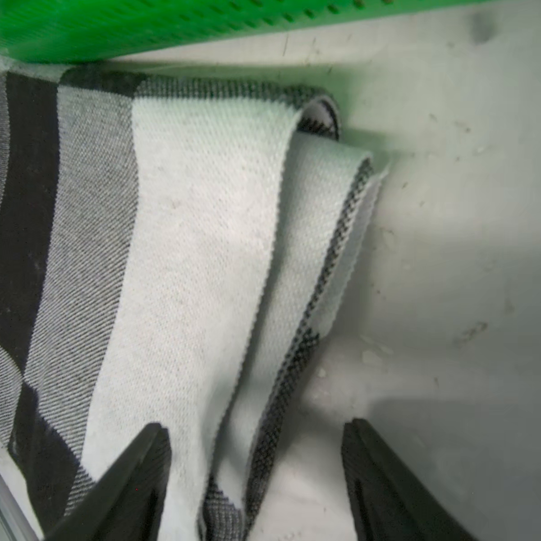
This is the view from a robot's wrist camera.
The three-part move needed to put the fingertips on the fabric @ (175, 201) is 3.1 cm left, 5.7 cm up and 5.2 cm forward.
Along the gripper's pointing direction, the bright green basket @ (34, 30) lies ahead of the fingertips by 11.9 cm.
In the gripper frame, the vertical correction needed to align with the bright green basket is 11.8 cm up.
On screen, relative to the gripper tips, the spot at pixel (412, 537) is lower.
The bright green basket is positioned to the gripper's left.
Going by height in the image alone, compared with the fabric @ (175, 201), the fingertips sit lower.
